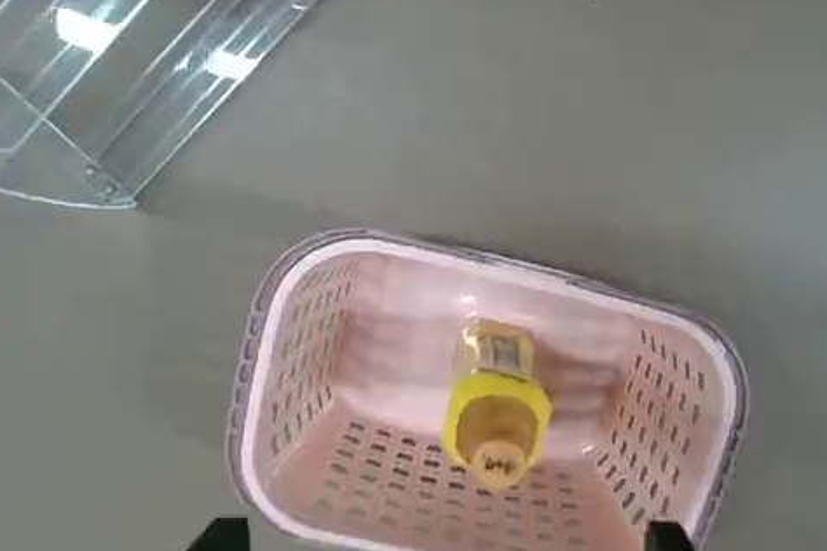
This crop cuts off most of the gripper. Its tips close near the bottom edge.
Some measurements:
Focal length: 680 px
Operator: From the wrist camera, does the bottle @ (498, 415) show up left or right of the gripper?
Robot: right
Operator: How far sideways must you move the gripper to be aligned with the basket @ (292, 408)? No need to be exact.
Robot: 13 centimetres to the left
Operator: Along the direction of approach, how far does the bottle @ (498, 415) lie ahead of the tips? No need to be exact.
Robot: about 23 centimetres
Operator: how far is the basket @ (292, 408) in front of gripper along the direction its pointing
No need to be exact.
Robot: about 30 centimetres
